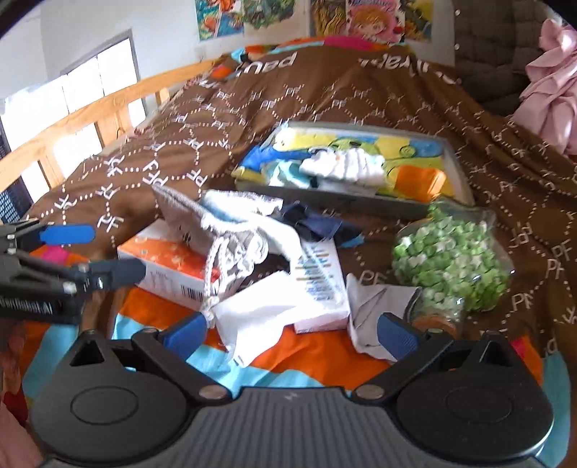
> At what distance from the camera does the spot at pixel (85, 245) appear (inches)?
roughly 11.2 inches
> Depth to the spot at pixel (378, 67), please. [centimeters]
roughly 58.8 centimeters
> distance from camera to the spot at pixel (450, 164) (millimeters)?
roughly 417 millimeters
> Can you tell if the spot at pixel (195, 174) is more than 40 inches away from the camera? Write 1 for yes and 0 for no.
0
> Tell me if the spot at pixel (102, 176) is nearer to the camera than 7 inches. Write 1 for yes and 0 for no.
0
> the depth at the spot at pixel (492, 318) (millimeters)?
roughly 224 millimeters
